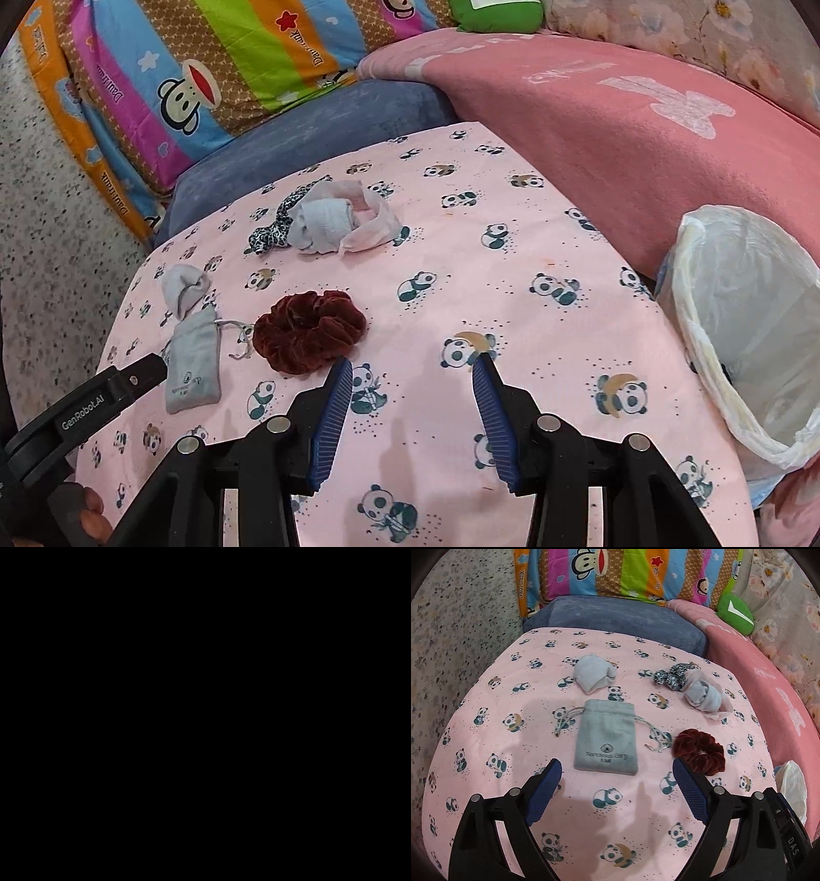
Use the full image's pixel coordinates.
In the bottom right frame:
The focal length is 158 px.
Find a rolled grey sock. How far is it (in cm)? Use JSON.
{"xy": [593, 674], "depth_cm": 22.4}
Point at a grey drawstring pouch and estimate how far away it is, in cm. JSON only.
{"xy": [606, 737], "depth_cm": 19.0}
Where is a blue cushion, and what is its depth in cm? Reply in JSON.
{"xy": [615, 618], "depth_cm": 48.4}
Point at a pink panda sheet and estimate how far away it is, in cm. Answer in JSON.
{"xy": [628, 817], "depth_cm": 14.7}
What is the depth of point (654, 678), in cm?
26.7
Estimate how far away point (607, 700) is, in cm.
21.6
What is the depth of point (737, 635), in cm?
62.8
